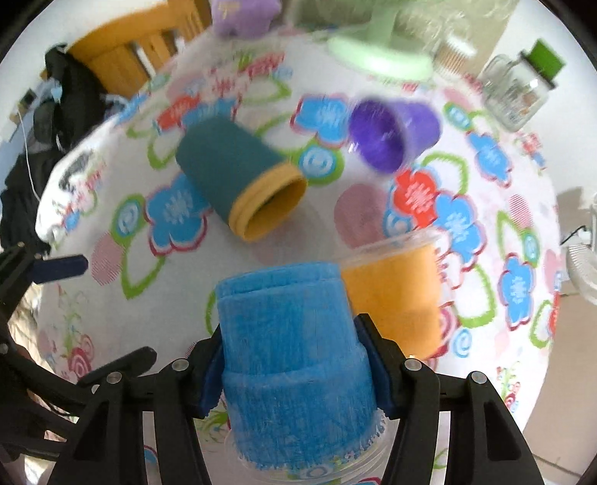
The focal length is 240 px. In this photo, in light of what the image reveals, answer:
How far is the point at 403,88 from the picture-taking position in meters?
0.248

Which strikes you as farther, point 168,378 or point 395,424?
point 395,424

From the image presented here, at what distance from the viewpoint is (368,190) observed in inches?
8.09

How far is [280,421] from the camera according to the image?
5.9cm

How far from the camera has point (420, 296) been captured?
0.122 m

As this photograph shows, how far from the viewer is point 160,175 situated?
0.716 ft

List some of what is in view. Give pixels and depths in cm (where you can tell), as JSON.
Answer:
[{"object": "flowered tablecloth", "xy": [182, 287], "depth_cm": 18.7}, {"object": "purple cup", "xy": [390, 130], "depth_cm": 20.0}, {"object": "glass jar", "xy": [517, 91]}, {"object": "orange cup", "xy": [394, 291], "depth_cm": 12.7}, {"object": "blue cup", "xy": [293, 364], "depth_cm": 6.6}]

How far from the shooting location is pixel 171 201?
20.9cm

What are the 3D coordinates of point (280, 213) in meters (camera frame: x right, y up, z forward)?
(-0.015, 0.024, 0.196)

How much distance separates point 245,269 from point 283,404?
5.42 inches

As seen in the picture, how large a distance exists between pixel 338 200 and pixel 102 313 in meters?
0.268

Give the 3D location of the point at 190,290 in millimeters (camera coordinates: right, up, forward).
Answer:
(-94, -40, 186)

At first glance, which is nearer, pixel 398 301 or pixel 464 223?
pixel 398 301

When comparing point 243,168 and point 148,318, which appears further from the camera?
point 148,318

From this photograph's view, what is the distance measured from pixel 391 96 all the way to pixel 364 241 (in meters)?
0.202

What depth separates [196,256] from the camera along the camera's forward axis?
0.636ft

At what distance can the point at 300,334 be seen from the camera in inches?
2.74

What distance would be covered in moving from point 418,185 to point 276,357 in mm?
209
